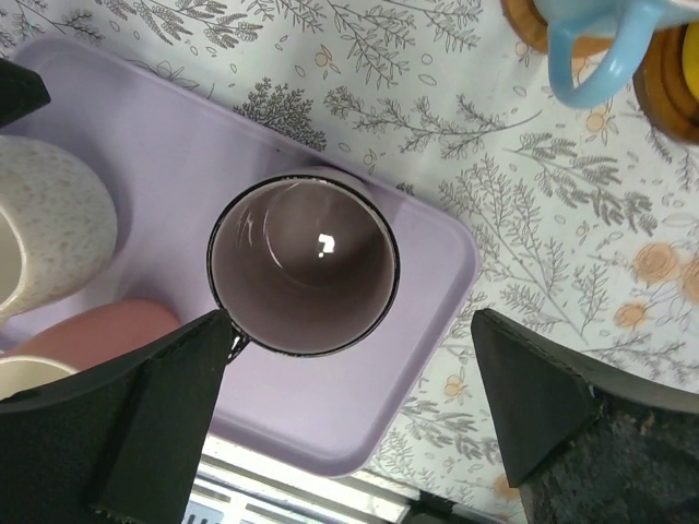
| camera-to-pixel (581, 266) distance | 28.5 centimeters |
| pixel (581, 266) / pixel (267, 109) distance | 22.9 centimeters |
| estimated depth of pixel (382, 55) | 25.0 centimeters |
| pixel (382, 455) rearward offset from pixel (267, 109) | 7.5 centimeters |
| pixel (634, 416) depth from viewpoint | 6.4 centimeters |
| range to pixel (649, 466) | 6.1 centimeters |
